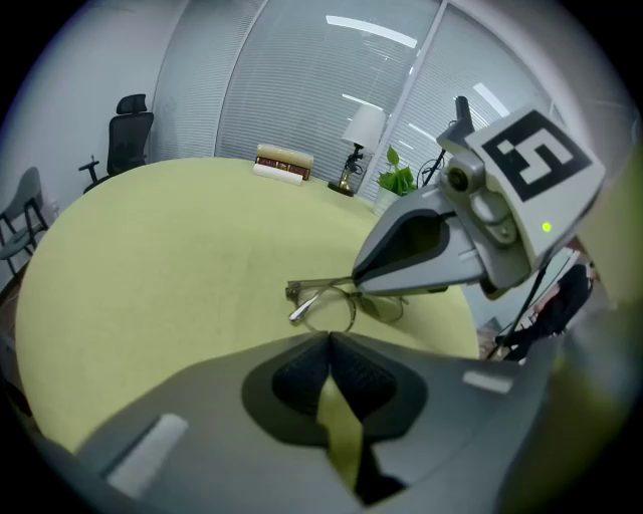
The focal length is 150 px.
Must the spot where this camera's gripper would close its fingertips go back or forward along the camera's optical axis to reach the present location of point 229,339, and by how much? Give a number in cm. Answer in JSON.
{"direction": "back", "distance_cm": 2.1}

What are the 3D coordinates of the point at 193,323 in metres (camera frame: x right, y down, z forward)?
(-0.097, 0.051, 0.086)

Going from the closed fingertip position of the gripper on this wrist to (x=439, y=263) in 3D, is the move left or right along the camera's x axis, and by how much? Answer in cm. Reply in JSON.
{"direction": "right", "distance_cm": 7.6}

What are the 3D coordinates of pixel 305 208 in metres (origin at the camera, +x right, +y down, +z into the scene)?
(-0.042, -0.104, 0.329)

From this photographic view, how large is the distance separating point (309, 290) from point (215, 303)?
3.40 inches

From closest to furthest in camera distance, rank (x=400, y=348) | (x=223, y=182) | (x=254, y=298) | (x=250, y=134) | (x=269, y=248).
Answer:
(x=400, y=348), (x=254, y=298), (x=269, y=248), (x=223, y=182), (x=250, y=134)

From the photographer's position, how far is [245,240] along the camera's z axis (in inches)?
6.96

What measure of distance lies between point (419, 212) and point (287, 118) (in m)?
1.015

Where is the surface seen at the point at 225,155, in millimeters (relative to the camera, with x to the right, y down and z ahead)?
(-715, -722, 861)

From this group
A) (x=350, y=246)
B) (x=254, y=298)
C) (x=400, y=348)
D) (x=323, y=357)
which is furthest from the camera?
(x=350, y=246)

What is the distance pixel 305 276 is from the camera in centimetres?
16.5

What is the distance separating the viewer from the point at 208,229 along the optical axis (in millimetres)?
168

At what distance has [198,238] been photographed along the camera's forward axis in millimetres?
150

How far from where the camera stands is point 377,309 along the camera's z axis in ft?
0.521

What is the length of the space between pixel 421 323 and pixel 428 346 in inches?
1.23

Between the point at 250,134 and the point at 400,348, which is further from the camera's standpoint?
the point at 250,134

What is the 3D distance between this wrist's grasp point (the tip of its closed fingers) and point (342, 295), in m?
0.051

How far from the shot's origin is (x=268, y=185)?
386 millimetres

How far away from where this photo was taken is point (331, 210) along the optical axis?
1.232ft

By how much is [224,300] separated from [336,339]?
95 millimetres

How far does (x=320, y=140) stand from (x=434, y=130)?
66.8 centimetres

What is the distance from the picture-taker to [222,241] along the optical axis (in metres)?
0.161

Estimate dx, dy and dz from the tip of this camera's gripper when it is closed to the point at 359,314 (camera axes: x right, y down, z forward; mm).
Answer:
(27, 8, 36)

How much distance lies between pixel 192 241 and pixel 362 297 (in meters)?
0.208

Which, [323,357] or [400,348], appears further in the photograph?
[323,357]

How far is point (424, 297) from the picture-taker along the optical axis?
0.682ft

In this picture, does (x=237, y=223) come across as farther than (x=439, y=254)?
Yes
